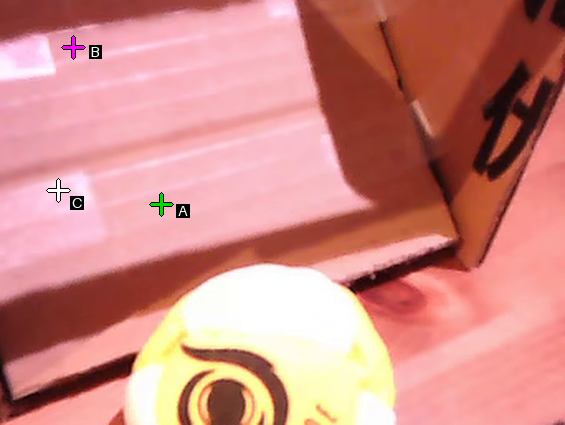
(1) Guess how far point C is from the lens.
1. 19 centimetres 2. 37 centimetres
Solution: 1
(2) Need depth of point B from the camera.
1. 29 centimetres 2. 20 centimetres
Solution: 2
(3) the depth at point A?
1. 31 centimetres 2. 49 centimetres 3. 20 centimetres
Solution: 3
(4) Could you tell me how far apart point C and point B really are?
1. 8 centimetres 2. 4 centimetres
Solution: 2
